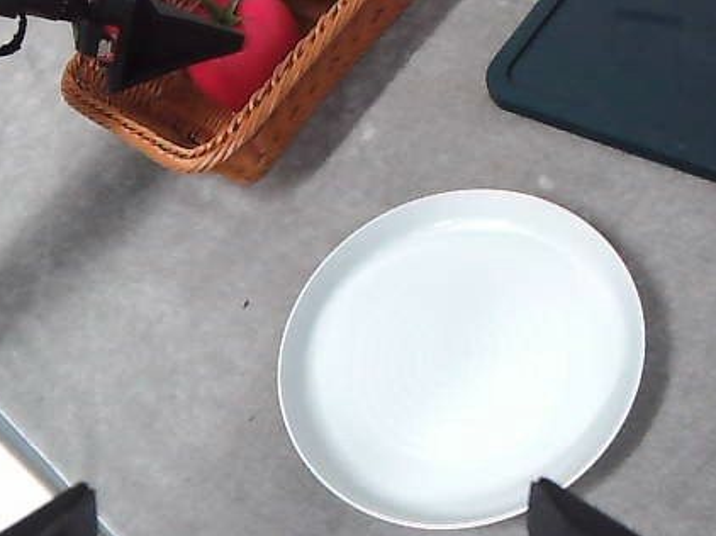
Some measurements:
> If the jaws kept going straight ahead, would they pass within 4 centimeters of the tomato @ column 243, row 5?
Nope
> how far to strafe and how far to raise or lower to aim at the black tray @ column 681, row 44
Right by 20.3 centimeters, up by 6.1 centimeters
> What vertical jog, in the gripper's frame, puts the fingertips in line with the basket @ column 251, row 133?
Up by 1.2 centimeters
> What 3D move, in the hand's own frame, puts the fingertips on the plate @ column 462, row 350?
Right by 7.8 centimeters, down by 8.6 centimeters, forward by 26.1 centimeters
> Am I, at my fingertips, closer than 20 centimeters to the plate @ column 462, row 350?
Nope
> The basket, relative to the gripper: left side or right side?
Left
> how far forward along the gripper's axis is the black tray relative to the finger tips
34.5 centimeters
